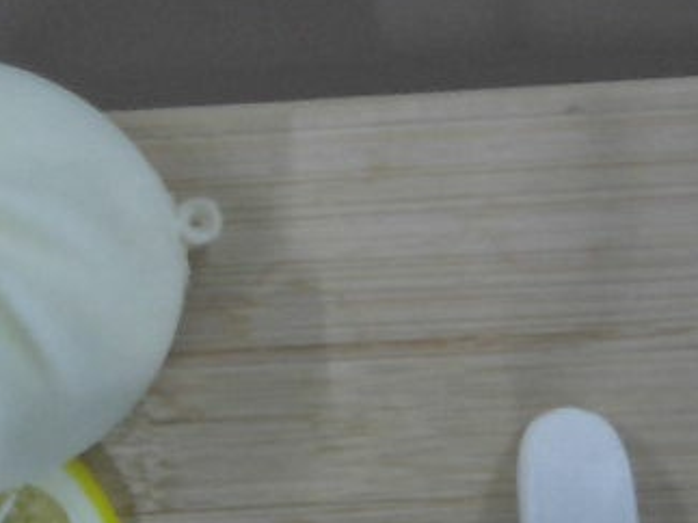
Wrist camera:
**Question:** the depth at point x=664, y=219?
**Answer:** 15 cm, roughly.

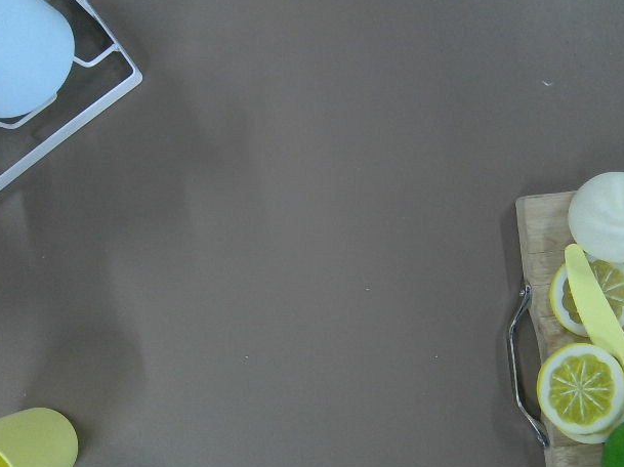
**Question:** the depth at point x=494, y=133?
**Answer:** 35 cm, roughly.

